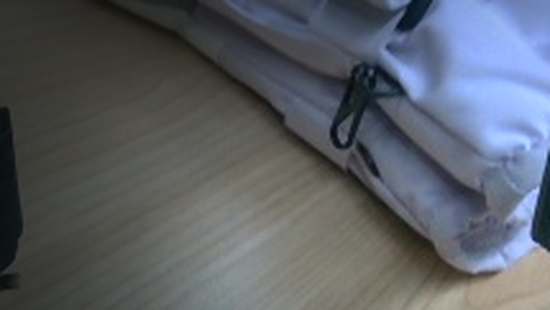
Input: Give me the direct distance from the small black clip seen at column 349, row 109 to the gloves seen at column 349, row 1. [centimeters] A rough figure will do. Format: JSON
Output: {"answer_cm": 3}
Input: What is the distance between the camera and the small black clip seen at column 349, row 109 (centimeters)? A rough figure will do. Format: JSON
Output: {"answer_cm": 17}
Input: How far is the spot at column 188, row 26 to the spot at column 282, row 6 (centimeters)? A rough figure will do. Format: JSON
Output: {"answer_cm": 6}
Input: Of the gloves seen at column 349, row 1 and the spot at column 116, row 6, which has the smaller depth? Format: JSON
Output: {"answer": "gloves seen at column 349, row 1"}
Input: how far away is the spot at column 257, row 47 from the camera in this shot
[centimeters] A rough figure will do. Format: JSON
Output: {"answer_cm": 20}
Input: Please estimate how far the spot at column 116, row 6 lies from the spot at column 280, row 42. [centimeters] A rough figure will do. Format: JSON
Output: {"answer_cm": 11}
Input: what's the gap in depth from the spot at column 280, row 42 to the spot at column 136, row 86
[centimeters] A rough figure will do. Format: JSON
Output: {"answer_cm": 3}
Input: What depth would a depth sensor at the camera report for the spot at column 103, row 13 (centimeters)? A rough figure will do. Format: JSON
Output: {"answer_cm": 25}
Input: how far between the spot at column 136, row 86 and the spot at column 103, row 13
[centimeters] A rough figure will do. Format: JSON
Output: {"answer_cm": 6}
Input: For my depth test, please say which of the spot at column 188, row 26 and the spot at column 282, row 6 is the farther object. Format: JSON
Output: {"answer": "spot at column 188, row 26"}
